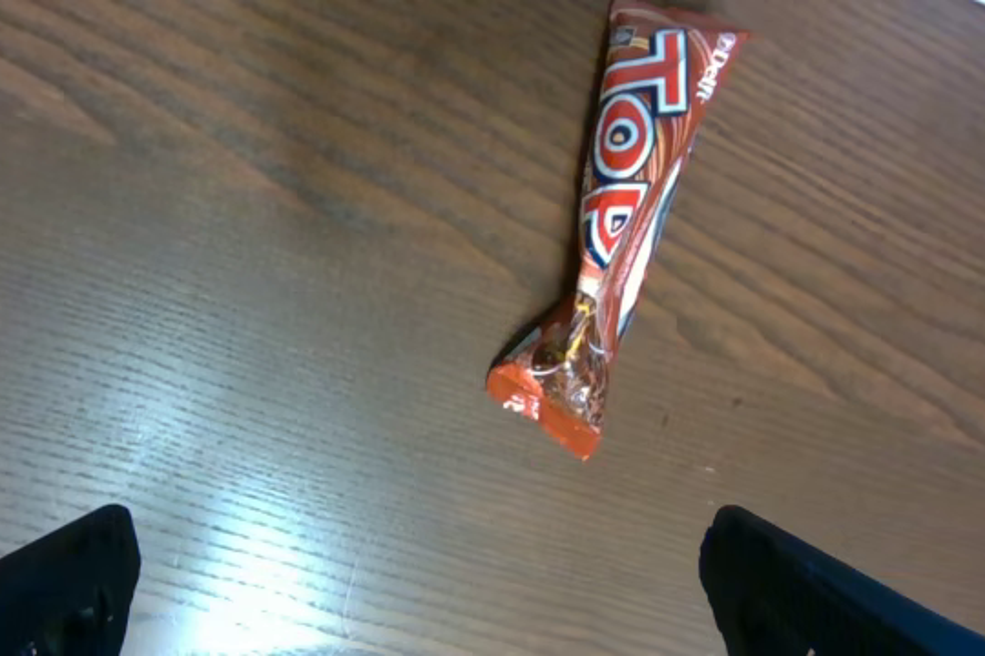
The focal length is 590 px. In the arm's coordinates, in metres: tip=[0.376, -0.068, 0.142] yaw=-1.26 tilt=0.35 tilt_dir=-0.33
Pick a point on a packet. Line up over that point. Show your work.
Packet: pixel (672, 48)
Going straight down, the gripper lands at: (336, 347)
Offset right in the picture: about 0.121 m
Offset up in the picture: about 0.115 m
Picture right, in the arm's axes = (cos(yaw), sin(yaw)) = (cos(-1.26), sin(-1.26)) = (0.306, -0.952)
Picture up, in the arm's axes = (-sin(yaw), cos(yaw)) = (0.952, 0.306)
Move = offset right * picture right + offset up * picture up = 0.121 * (0.306, -0.952) + 0.115 * (0.952, 0.306) = (0.147, -0.080) m
Target = tip + move = (0.376, -0.068) + (0.147, -0.080) = (0.523, -0.148) m
Distance to move = sqrt(0.147^2 + (-0.080)^2) = 0.167 m
Lined up already (within 0.02 m)? 0.167 >= 0.02, so no
